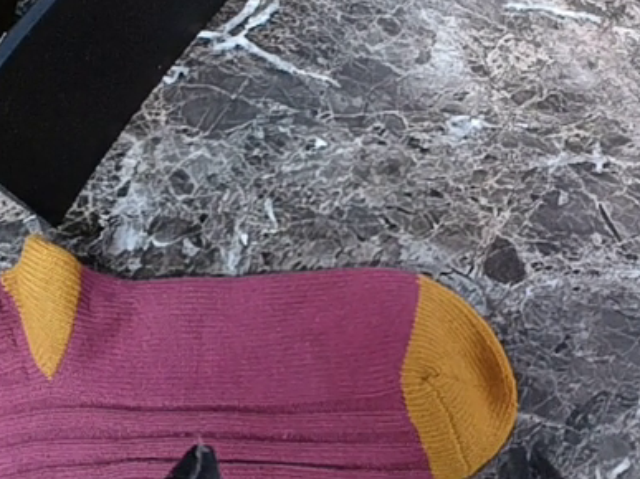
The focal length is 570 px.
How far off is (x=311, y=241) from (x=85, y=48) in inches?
3.88

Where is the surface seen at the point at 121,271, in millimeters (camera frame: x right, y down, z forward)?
(-69, 11, 190)

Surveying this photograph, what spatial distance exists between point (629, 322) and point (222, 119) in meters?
0.170

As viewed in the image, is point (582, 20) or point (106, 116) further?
point (582, 20)

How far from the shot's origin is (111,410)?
0.169 metres

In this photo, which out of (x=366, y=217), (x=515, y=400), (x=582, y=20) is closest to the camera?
(x=515, y=400)

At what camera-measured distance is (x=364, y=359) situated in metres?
0.172

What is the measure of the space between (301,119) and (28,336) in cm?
12.4

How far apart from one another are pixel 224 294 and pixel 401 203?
0.069 m

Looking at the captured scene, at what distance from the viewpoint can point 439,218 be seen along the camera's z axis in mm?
198

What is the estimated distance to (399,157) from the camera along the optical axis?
0.204 meters

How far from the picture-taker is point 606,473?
172 millimetres

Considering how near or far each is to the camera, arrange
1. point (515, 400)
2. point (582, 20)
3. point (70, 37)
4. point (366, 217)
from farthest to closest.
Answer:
1. point (582, 20)
2. point (366, 217)
3. point (515, 400)
4. point (70, 37)

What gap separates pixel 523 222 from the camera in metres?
0.198

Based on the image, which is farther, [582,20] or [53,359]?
[582,20]

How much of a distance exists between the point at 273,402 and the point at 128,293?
0.060m

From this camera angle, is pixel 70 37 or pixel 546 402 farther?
pixel 546 402

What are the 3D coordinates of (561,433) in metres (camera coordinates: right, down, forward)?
(0.084, 0.067, 0.176)

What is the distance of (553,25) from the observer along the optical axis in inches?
8.91

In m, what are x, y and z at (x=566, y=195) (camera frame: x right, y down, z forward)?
(0.094, -0.018, 0.202)

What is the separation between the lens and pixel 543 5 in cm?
23.0

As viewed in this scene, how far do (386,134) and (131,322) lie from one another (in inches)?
4.42

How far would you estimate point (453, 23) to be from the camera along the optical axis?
224mm
